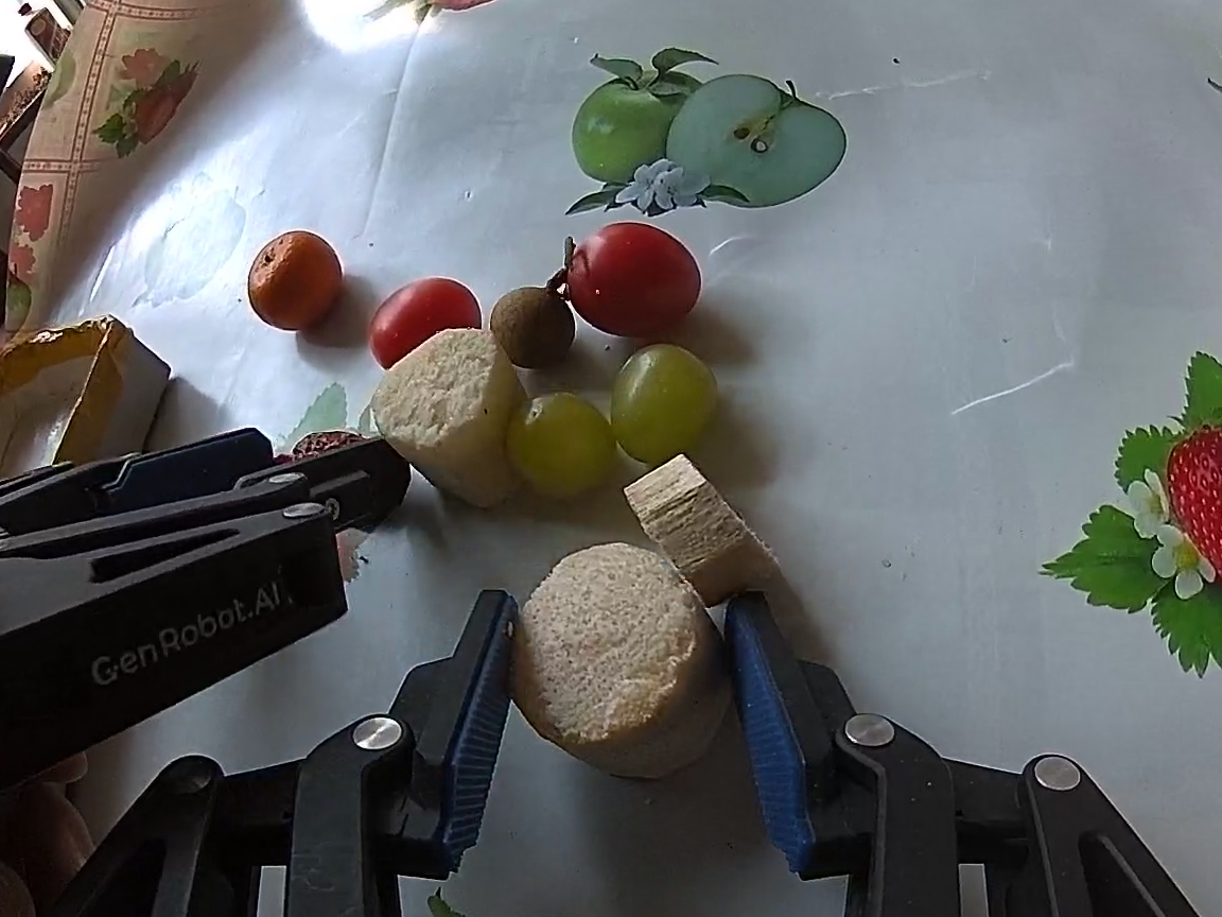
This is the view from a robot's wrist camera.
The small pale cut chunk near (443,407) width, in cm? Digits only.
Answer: 3.0
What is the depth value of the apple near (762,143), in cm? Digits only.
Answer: 19.0
